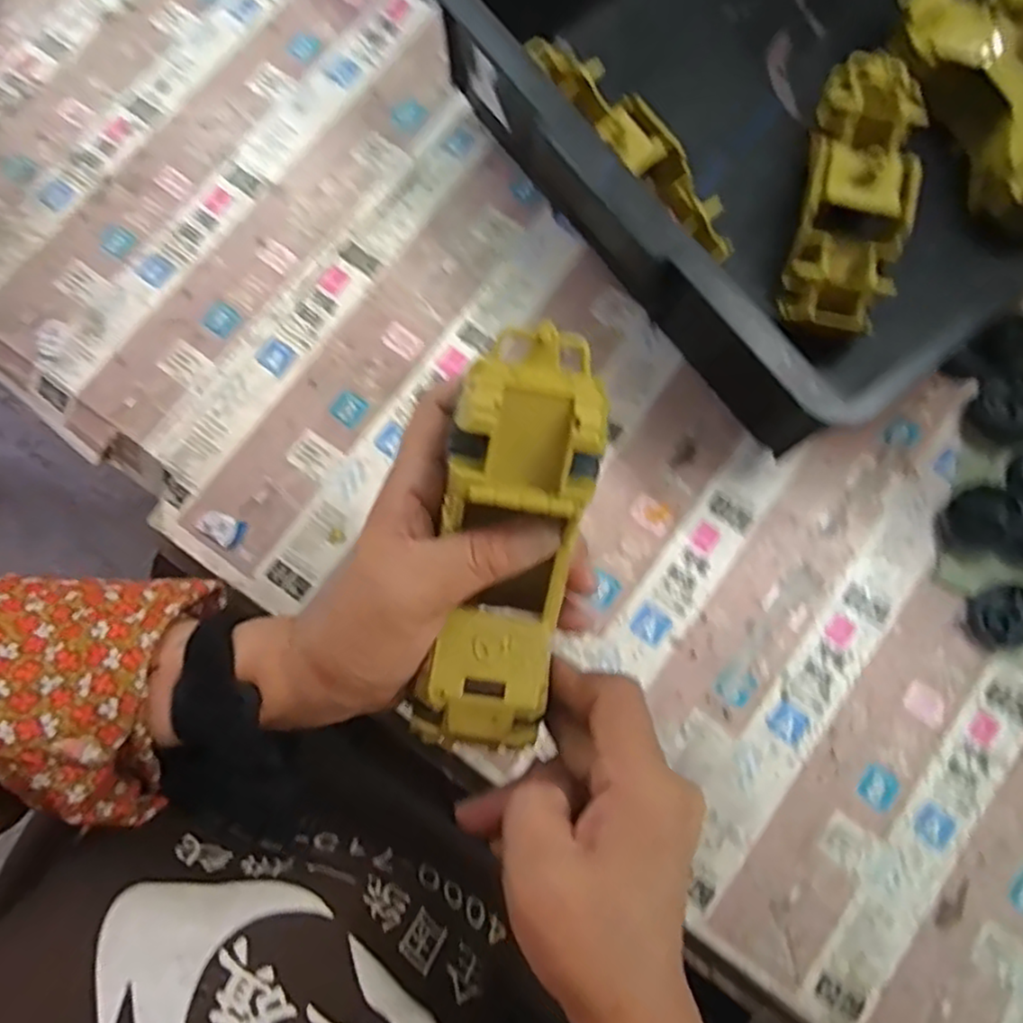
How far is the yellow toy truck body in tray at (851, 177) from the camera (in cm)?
42.6
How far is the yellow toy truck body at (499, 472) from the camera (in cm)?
28.1
